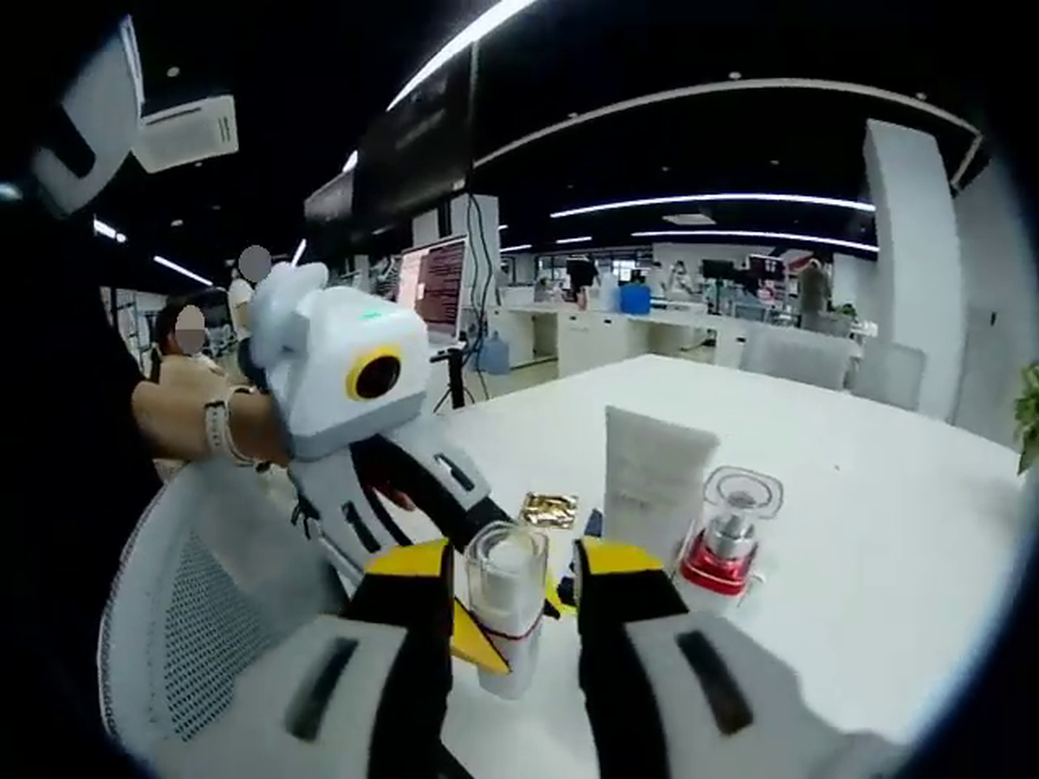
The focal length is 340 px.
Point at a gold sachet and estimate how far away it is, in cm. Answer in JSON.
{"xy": [549, 508], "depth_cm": 38.1}
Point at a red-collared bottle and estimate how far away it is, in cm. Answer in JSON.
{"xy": [726, 539], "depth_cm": 12.1}
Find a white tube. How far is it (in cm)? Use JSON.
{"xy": [655, 479], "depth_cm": 14.9}
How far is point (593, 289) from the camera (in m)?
3.045
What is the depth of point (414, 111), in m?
0.562
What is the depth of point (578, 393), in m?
0.793
